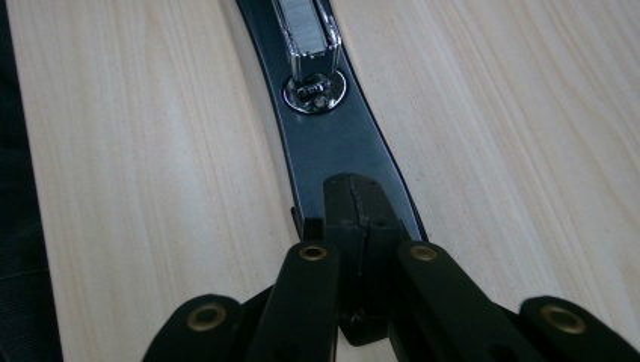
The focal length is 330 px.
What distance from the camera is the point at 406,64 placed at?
0.165 metres

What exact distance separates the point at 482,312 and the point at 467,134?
12.1 cm

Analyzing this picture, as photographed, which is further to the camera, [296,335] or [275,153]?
[275,153]

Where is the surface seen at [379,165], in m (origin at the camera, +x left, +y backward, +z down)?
(-0.025, -0.138, -0.007)

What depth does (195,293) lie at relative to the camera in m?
0.141

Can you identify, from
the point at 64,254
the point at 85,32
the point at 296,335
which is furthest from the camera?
the point at 85,32

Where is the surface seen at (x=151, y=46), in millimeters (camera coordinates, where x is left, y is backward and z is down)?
(85, -166, -69)

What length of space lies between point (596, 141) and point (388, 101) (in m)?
0.103

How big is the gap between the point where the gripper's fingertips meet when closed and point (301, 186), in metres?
0.026

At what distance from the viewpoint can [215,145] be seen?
0.509 feet

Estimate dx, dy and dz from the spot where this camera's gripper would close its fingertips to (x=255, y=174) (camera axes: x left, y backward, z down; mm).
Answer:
(38, -40, -10)

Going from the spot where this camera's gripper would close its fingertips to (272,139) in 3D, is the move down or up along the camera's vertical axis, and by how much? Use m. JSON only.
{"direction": "up", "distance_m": 0.026}

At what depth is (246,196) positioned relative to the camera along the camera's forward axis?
0.150 meters

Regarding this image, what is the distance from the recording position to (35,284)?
14.4cm

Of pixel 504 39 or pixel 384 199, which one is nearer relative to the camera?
pixel 384 199

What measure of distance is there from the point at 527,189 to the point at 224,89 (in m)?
0.153

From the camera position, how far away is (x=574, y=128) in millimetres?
159

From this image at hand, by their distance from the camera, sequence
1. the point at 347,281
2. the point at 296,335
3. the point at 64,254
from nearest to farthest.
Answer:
the point at 296,335
the point at 347,281
the point at 64,254

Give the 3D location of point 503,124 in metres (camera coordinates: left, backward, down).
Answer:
(-0.090, -0.159, -0.027)

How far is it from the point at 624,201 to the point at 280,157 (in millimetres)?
162

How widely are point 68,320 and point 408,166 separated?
16.3 centimetres

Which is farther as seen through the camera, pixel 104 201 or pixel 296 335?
pixel 104 201

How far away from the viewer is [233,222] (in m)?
0.148

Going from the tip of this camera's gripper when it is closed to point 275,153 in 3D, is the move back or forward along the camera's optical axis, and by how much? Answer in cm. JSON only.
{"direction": "forward", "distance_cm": 4.3}

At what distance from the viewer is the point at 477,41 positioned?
16.8cm

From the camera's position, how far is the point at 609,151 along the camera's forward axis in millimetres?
157

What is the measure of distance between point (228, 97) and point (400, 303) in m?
0.128
